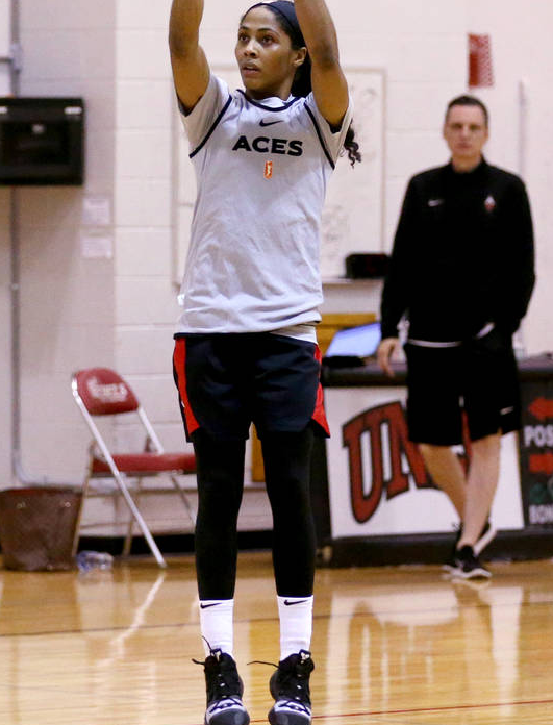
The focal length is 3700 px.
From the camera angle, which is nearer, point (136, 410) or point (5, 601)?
point (5, 601)

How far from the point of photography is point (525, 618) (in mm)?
13757

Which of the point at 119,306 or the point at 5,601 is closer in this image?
the point at 5,601

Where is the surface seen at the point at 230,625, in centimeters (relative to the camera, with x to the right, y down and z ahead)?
(-10, 57, 804)

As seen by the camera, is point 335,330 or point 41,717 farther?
point 335,330

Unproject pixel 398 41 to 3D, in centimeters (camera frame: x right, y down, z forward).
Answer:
(66, -173, 1988)

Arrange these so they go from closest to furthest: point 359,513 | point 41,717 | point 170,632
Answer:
point 41,717 → point 170,632 → point 359,513

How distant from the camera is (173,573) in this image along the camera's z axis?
17.6 meters

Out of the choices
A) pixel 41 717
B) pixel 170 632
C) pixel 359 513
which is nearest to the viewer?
pixel 41 717

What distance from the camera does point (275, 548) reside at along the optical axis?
325 inches

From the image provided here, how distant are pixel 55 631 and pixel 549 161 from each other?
28.7 ft

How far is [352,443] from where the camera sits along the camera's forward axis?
56.9 ft

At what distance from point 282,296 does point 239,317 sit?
14cm

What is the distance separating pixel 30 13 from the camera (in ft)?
63.4

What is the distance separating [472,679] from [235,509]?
2.96m

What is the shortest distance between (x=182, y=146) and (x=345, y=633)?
6579mm

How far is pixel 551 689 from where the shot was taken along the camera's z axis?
34.6ft

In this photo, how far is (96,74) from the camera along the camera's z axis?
19.1 meters

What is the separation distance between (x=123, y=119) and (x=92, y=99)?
0.23 meters

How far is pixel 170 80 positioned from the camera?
19.2 meters

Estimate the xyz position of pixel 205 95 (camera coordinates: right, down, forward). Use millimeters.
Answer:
(-155, -586, 8104)

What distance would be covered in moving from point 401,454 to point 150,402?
6.98 ft

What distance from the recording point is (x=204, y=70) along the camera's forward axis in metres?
8.11
